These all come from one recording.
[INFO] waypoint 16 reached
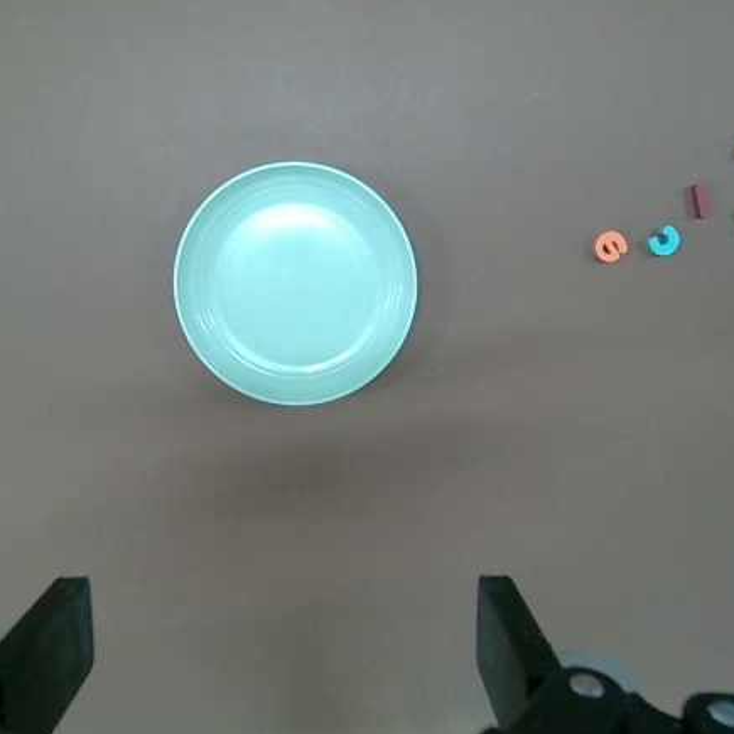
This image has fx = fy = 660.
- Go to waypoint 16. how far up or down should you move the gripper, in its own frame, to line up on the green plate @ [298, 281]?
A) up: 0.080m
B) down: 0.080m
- A)
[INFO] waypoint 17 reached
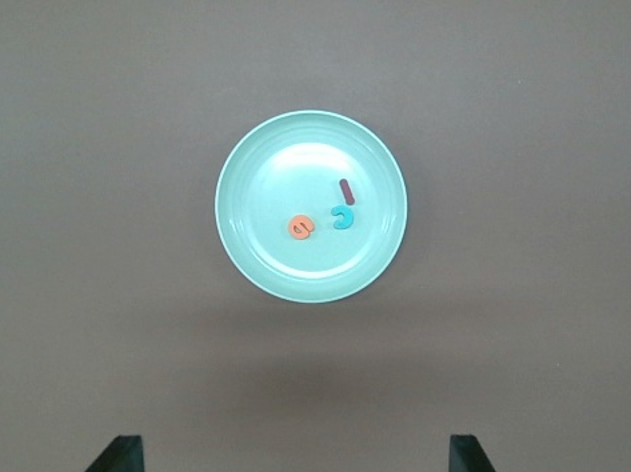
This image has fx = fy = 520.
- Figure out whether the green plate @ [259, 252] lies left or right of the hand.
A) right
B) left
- B)
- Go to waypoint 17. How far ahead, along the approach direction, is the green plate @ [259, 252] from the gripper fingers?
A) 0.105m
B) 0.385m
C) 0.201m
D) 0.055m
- B)
